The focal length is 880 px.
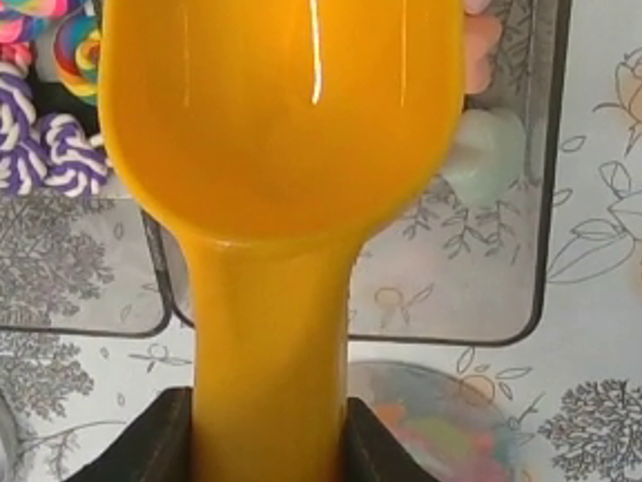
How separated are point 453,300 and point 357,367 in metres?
0.039

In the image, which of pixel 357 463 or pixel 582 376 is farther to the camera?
pixel 582 376

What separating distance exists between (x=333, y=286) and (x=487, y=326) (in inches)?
5.74

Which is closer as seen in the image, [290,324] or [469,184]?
[290,324]

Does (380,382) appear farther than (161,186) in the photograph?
Yes

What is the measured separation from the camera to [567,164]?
22.4 centimetres

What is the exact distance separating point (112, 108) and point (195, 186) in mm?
16

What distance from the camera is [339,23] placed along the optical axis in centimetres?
12.8

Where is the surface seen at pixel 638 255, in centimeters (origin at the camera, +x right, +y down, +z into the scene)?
(8.3, 0.4, 23.5)

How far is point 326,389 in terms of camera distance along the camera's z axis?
4.77 inches

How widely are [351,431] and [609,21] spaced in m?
0.128

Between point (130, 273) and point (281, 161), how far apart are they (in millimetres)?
154

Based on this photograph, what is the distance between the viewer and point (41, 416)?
312 mm

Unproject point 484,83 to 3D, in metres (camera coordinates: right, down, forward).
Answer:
(0.038, -0.036, 0.208)

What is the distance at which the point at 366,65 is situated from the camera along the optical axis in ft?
0.415

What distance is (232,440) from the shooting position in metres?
0.118

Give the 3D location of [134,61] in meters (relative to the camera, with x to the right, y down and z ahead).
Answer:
(-0.026, -0.025, 0.124)

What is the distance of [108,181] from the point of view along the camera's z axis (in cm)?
24.9

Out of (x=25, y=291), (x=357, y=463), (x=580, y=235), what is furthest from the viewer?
(x=25, y=291)

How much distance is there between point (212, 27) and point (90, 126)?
0.119 m

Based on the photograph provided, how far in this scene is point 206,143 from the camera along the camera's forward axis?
12.4cm

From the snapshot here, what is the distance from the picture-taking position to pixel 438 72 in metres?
0.124

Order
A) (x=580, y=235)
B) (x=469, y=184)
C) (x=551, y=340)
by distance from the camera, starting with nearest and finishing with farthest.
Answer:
(x=469, y=184) < (x=580, y=235) < (x=551, y=340)
